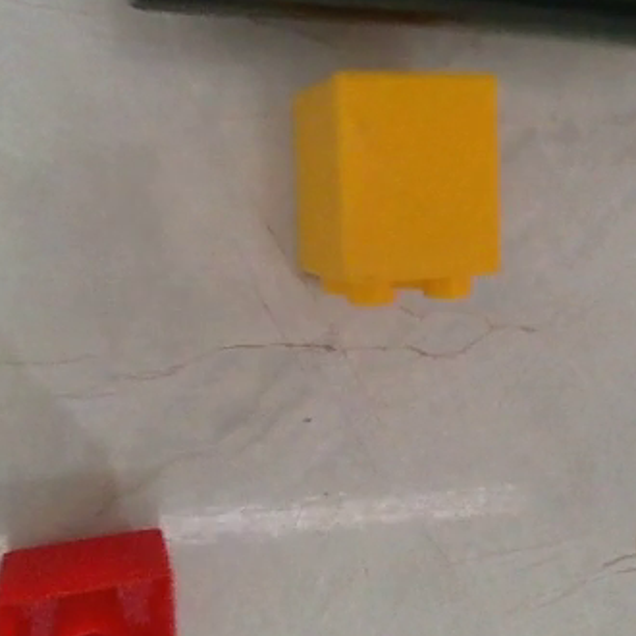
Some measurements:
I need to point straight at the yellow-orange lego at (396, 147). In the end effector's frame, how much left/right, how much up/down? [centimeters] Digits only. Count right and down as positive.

[1.6, -2.6]

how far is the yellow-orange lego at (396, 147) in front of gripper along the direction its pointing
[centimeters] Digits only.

6.2

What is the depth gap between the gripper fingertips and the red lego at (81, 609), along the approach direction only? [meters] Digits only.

0.024

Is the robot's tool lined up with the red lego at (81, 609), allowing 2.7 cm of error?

No.

